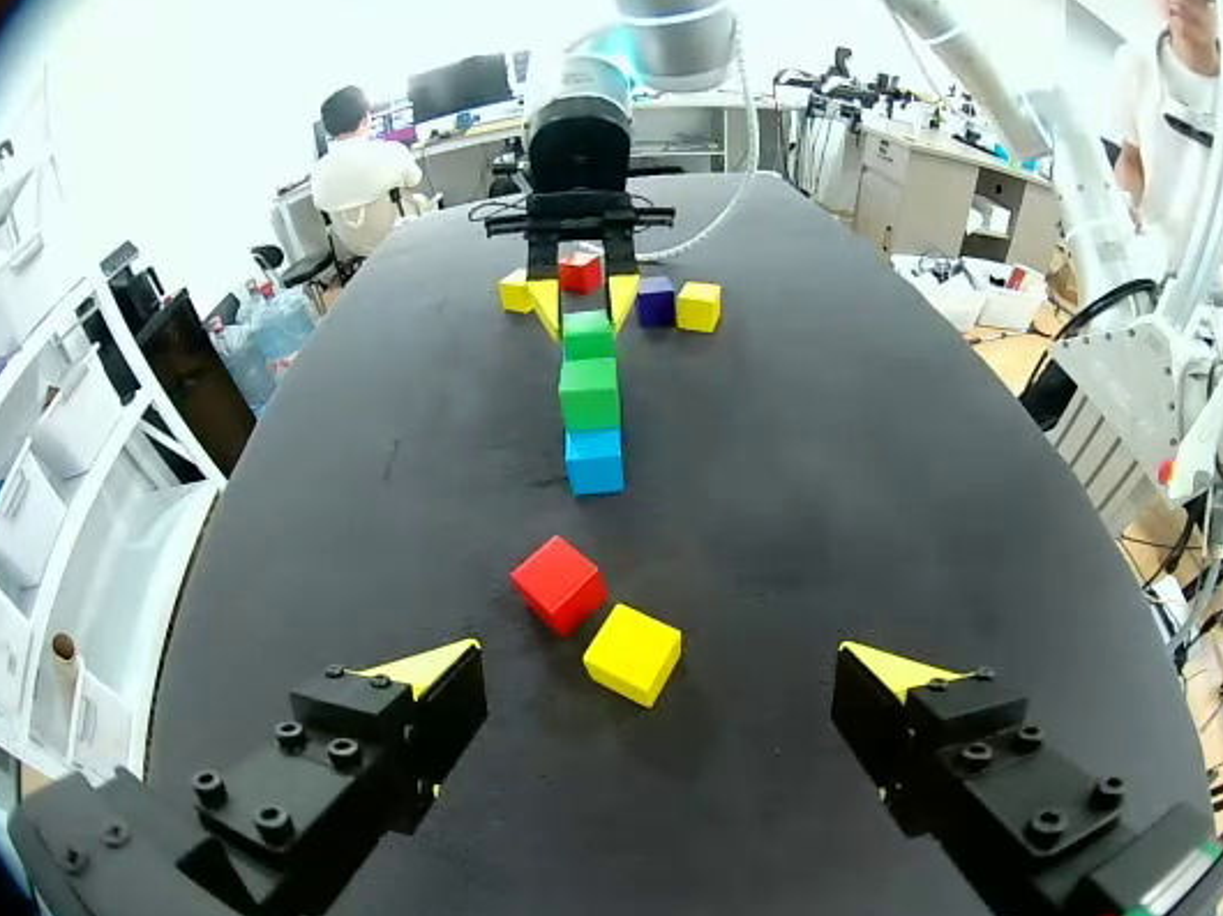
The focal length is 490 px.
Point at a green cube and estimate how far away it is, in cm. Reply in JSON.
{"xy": [591, 381], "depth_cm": 26.0}
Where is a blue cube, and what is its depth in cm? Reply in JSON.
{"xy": [591, 451], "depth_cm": 26.5}
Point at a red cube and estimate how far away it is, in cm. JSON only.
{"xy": [559, 582], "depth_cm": 21.5}
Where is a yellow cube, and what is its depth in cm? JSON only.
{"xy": [631, 656], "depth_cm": 19.1}
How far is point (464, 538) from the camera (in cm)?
26.5
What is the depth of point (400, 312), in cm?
45.7
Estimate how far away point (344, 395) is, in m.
0.363
